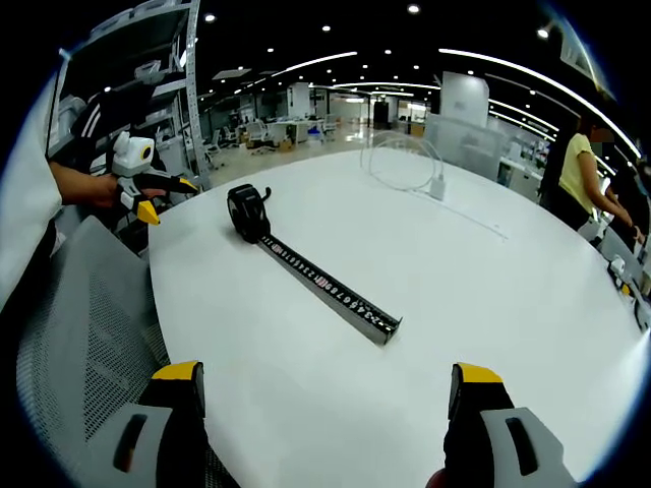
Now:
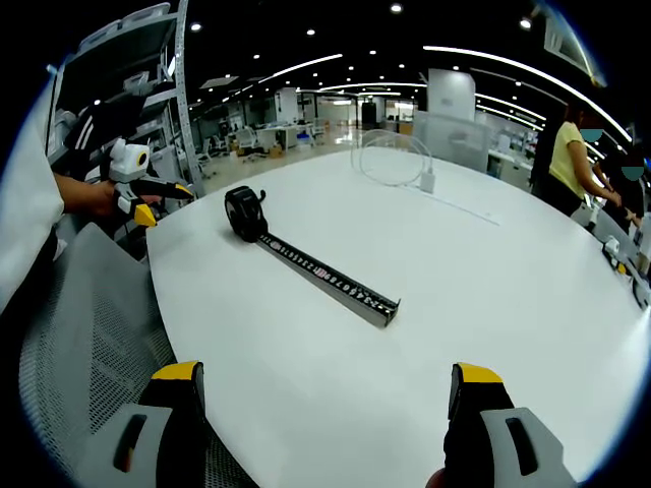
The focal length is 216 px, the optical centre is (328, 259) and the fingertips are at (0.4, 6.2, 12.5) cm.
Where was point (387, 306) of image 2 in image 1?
[388, 323]
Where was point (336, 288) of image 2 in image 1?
[336, 300]
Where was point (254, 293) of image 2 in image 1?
[252, 298]
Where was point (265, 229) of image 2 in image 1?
[268, 230]
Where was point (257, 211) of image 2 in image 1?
[260, 211]
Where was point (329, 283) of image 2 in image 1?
[329, 294]
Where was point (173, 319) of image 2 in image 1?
[170, 318]
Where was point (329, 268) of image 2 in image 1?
[330, 278]
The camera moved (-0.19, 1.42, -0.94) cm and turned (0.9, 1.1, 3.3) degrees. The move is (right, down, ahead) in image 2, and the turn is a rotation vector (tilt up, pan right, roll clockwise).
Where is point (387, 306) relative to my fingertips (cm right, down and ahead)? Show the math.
Same point in image 1: (388, 323)
Lens distortion: too large to triangulate
Depth ≈ 20.9 cm
Right of the camera ≈ 5.9 cm
Down from the camera ≈ 4.7 cm
Offset = (right, down, depth) - fingertips = (5.9, 4.7, 20.9) - (0.4, 6.2, 12.5) = (5.5, -1.5, 8.4) cm
Is that point where the fingertips would close? no
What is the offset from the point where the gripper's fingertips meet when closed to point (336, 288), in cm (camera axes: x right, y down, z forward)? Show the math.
Same point in image 1: (336, 300)
Lens distortion: small
Without the rotation = (336, 300) rotated by (-0.9, -1.1, -3.3) degrees = (334, 303)
Shift in y = 303 - 288 = 15 px
Pixels from centre = 303 - 259 = 44 px
Depth = (focal length * move down - pixels from centre * move ahead) / shift = (216 * 1.42 - 44 * (-0.94)) / 15 = (306.72 - (-41.36)) / 15 = 348.08 / 15 = 23.2 cm
Right of the camera = (x - centre x) * depth / focal length = (336 - 328) * 23.2 / 216 = 0.9 cm
Down from the camera = (y - centre y) * depth / focal length = (288 - 259) * 23.2 / 216 = 3.1 cm
Offset = (right, down, depth) - fingertips = (0.9, 3.1, 23.2) - (0.4, 6.2, 12.5) = (0.5, -3.1, 10.7) cm
Is that point where the fingertips would close? no
